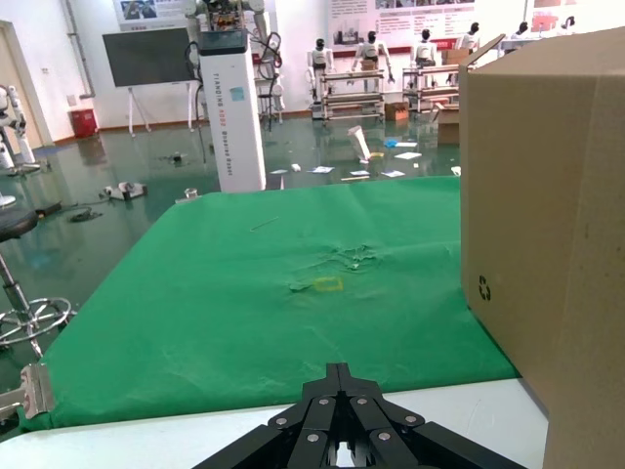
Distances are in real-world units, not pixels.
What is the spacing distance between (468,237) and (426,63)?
220.69 inches

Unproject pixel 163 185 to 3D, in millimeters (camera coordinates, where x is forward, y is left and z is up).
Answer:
(3624, 1386, 450)

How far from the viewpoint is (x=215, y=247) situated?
631mm

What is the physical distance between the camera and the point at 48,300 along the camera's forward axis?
1.838m

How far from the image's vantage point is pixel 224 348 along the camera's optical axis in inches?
16.13

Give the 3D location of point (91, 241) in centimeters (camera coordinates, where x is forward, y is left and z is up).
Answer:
(258.3, 148.3, -6.2)

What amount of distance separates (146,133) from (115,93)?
29.35 inches

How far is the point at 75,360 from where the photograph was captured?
15.93 inches

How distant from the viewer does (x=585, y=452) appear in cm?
20.2

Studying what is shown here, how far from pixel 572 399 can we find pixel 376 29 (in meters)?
6.265

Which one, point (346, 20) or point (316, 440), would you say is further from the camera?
point (346, 20)

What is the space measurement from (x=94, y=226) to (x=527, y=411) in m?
3.107

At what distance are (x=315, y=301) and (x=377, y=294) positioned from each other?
7.7 centimetres

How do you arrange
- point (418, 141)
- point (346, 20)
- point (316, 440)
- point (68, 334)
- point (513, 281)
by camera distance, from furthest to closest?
1. point (346, 20)
2. point (418, 141)
3. point (68, 334)
4. point (513, 281)
5. point (316, 440)

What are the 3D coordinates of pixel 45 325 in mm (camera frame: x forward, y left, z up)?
(1700, 1186, -418)

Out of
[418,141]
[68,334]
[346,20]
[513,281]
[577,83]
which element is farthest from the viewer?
[346,20]

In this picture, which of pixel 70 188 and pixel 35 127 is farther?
pixel 35 127

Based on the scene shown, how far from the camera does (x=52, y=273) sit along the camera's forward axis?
7.393 feet

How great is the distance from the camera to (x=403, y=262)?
54.1 centimetres

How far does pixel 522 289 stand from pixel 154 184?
3.778 metres

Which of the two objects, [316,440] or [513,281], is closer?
[316,440]

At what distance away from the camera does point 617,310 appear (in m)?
0.171

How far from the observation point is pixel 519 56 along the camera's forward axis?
0.305 m
